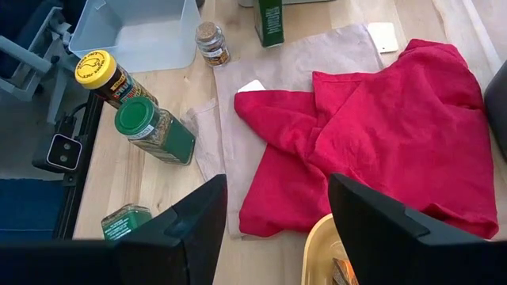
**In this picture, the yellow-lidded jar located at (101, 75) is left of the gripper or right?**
left

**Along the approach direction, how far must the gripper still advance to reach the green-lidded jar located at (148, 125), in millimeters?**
152 mm

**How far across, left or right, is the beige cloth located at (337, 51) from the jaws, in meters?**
0.108 m right

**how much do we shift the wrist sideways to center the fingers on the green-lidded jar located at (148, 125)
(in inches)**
4.6 in left

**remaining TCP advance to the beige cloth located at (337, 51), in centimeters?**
29.0 cm

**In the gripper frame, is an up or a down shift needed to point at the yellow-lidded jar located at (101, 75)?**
up

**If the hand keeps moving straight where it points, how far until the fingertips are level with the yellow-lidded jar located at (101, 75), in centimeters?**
20.7 cm

